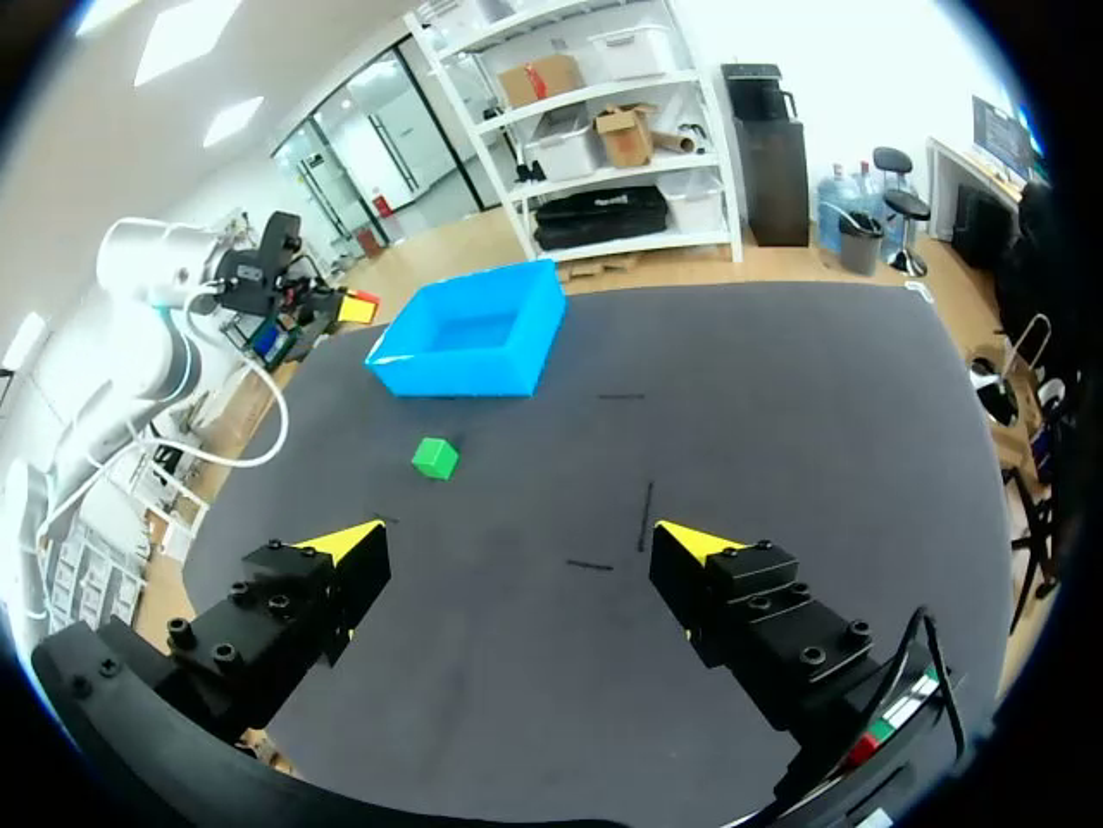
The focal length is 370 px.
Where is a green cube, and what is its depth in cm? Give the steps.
Pixel: (433, 456)
Opposite edges: (418, 449), (455, 467)
Size in pixels = sqrt((455 - 418)^2 + (467 - 449)^2) = 41 px
Physical size ≈ 4.2 cm
Depth = focal length * physical size / size in pixels = 370 * 4.2 / 41 = 37.9 cm
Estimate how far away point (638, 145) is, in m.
1.214
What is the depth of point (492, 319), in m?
0.521
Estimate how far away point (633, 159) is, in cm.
127.4
